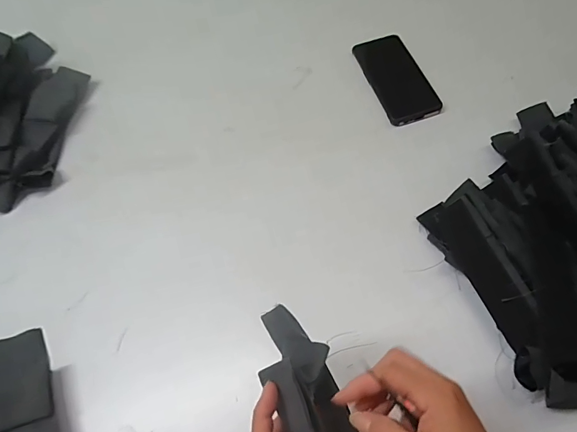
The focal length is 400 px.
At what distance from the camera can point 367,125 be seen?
1.812ft

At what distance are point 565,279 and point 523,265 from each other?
3.8 cm

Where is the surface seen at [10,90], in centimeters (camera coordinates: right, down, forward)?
(-38.3, -17.8, 65.1)

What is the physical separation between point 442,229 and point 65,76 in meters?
0.588

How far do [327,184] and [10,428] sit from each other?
411 millimetres

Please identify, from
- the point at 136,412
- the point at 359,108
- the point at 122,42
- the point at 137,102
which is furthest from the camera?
the point at 122,42

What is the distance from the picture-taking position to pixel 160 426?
41.1 centimetres

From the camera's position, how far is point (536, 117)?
19.31 inches

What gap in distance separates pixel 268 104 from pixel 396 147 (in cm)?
20.3

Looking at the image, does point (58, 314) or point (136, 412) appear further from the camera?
point (58, 314)

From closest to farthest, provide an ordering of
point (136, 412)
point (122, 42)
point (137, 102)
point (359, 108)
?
point (136, 412) < point (359, 108) < point (137, 102) < point (122, 42)

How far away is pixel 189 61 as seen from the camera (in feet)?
2.279

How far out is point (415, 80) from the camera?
0.568 m

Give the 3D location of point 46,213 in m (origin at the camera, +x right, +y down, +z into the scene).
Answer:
(-0.290, -0.003, 0.560)

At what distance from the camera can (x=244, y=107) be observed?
0.614 meters

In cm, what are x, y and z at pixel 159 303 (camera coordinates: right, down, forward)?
(-14.1, 9.9, 49.1)

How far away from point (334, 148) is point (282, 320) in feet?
1.055

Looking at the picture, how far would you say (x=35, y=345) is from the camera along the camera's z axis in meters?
0.469

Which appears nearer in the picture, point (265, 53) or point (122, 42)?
point (265, 53)

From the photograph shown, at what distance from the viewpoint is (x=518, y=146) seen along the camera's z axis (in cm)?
40.1

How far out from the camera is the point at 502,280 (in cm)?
36.3

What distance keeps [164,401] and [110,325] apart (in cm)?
10.4

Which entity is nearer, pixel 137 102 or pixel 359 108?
pixel 359 108
